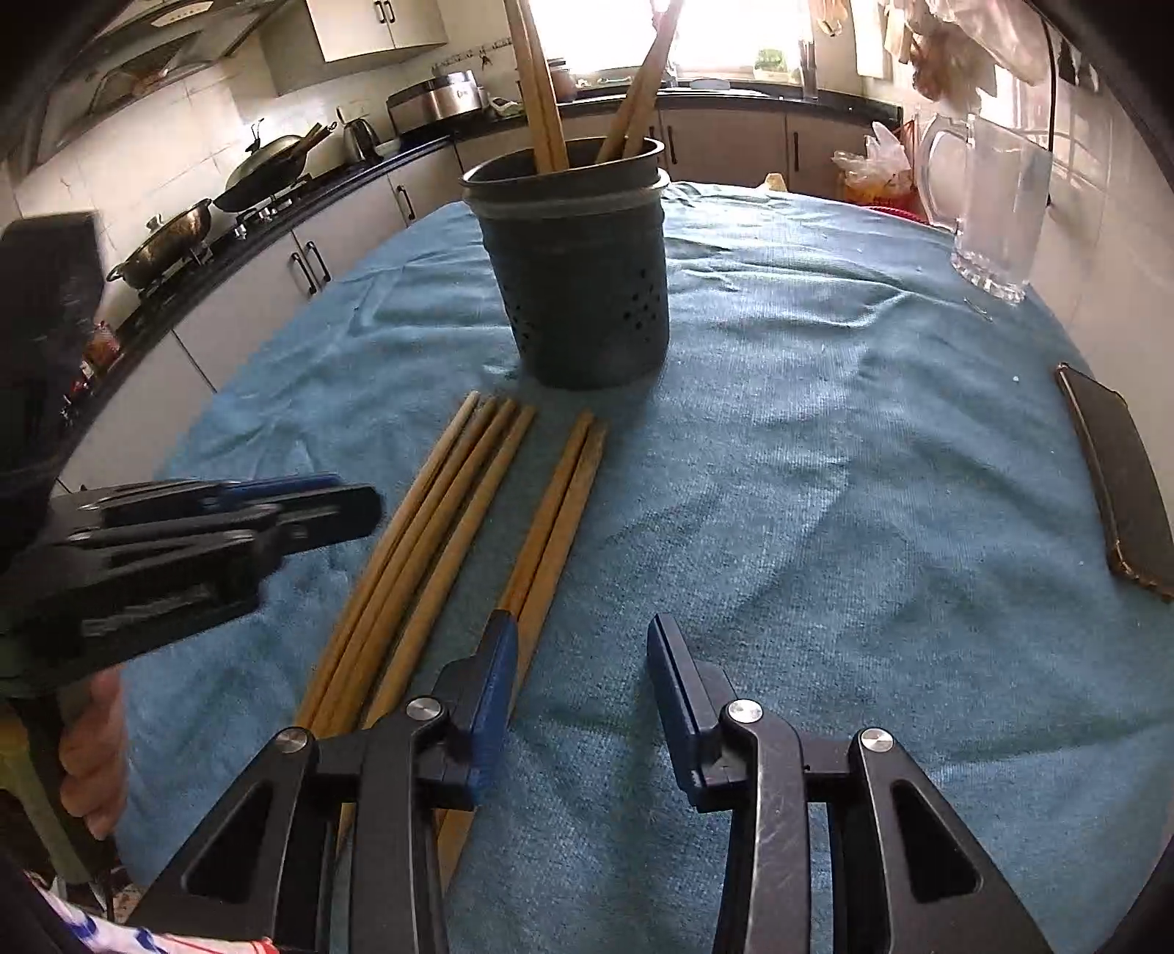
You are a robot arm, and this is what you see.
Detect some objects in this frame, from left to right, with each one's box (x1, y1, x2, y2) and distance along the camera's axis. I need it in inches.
1. wooden chopstick: [307, 398, 495, 738], 7.8 in
2. wooden chopstick: [316, 399, 516, 736], 4.9 in
3. wooden chopstick: [364, 406, 536, 728], 5.1 in
4. wooden chopstick: [437, 422, 607, 889], 3.9 in
5. dark gray plastic cup: [462, 138, 669, 390], 5.7 in
6. wooden chopstick: [497, 410, 594, 619], 5.7 in

